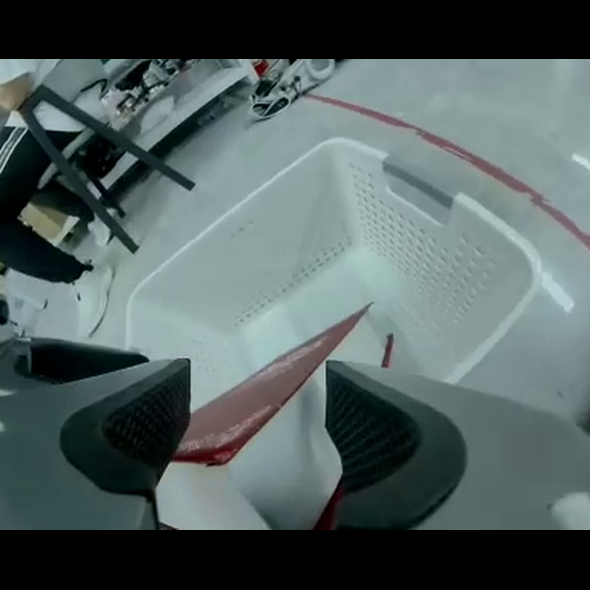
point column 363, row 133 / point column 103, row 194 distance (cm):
122.5
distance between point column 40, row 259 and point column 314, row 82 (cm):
124.3
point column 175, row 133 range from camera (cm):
123.5
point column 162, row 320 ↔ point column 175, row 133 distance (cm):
162.0
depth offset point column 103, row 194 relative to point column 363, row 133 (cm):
33.4
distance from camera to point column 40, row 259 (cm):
46.7
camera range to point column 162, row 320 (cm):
29.7
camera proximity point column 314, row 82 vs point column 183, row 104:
point column 314, row 82
